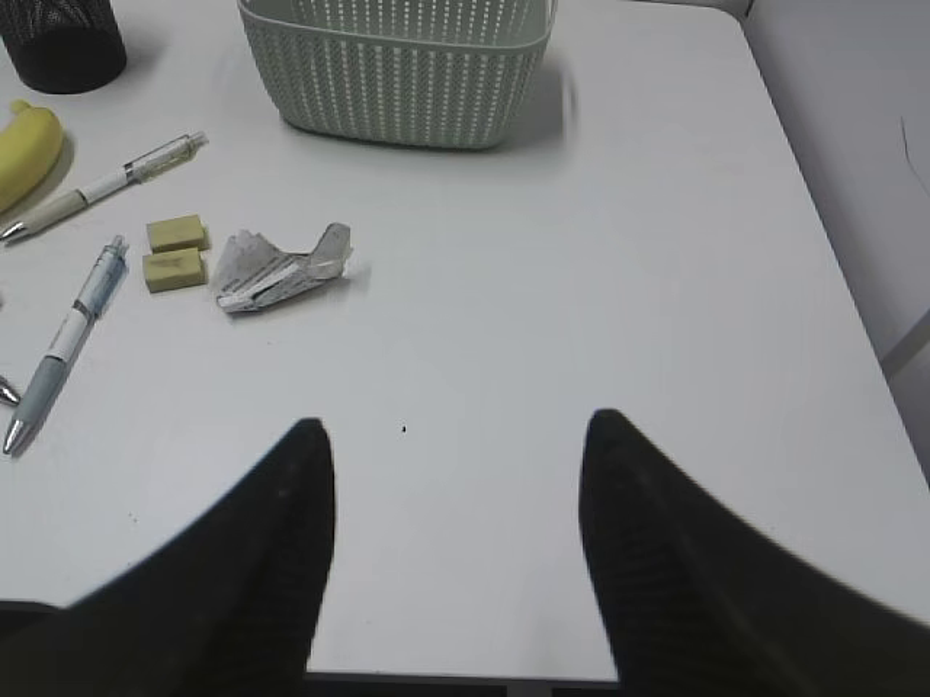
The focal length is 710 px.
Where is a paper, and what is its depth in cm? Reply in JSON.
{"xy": [278, 269], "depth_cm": 40.7}
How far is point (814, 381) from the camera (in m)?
0.408
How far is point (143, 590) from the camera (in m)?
0.072
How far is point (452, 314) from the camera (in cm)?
42.0
